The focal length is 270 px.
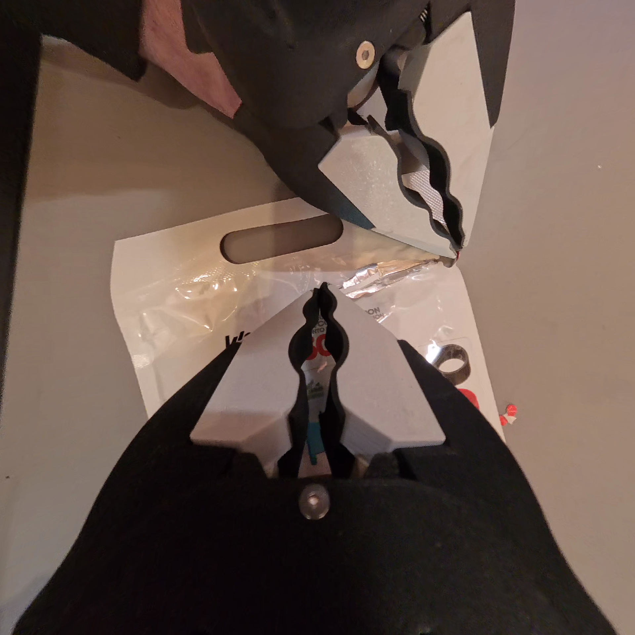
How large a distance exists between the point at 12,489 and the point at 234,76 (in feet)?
0.860

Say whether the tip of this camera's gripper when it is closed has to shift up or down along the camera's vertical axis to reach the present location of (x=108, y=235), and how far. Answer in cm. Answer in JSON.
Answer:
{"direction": "up", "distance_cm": 3.6}

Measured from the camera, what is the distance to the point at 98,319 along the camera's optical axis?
16.8 centimetres

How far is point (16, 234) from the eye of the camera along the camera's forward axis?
166 millimetres

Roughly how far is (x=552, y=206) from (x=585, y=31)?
10.7 cm

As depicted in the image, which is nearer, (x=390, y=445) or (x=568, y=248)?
(x=390, y=445)

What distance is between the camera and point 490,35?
0.284 feet

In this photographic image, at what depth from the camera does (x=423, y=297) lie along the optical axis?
6.43 inches

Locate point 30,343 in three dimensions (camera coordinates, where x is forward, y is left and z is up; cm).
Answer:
(16.8, 18.1, -1.6)

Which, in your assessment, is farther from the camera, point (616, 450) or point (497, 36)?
point (616, 450)

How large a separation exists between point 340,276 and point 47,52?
0.762ft

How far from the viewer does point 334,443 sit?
16.1 cm

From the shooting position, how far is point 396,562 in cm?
4.2

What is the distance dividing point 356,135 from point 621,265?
182mm

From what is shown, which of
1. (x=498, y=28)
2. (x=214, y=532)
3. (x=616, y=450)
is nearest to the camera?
(x=214, y=532)

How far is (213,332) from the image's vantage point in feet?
0.543

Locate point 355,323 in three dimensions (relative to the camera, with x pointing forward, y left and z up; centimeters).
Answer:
(10.5, -1.5, -0.2)

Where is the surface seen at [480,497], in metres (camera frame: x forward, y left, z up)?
(0.054, -0.033, -0.036)

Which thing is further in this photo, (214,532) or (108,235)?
(108,235)

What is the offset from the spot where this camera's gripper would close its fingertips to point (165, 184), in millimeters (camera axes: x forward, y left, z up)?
(14, 96, 69)

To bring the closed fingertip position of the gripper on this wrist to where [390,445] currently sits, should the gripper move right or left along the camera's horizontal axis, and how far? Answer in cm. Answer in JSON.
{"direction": "right", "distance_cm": 1.7}

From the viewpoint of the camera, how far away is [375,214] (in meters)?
0.124

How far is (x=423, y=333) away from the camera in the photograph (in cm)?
16.3

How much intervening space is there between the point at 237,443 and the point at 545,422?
0.188 meters

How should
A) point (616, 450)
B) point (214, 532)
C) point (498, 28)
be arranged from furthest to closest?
point (616, 450), point (498, 28), point (214, 532)

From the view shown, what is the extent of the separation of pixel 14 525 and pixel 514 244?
1.172ft

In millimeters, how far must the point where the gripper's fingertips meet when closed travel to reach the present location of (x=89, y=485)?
188
